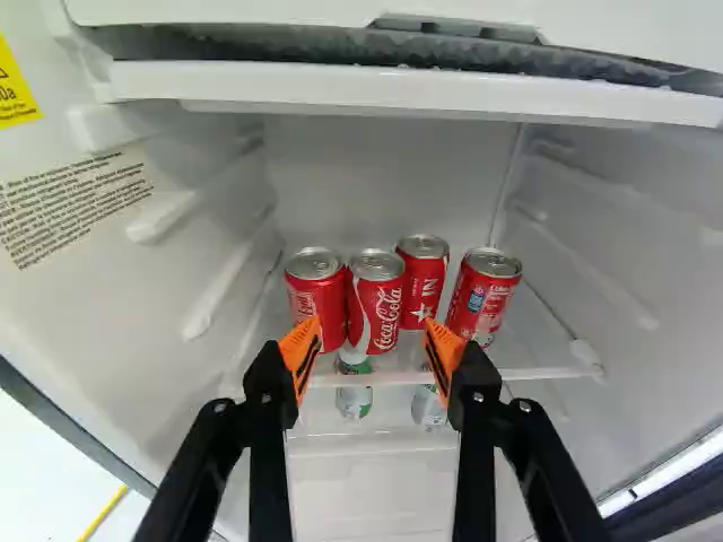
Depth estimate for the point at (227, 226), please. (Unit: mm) 268
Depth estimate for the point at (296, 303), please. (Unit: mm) 260
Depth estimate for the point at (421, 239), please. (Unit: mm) 296
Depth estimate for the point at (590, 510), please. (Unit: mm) 80
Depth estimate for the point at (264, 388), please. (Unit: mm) 120
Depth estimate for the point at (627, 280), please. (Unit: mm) 258
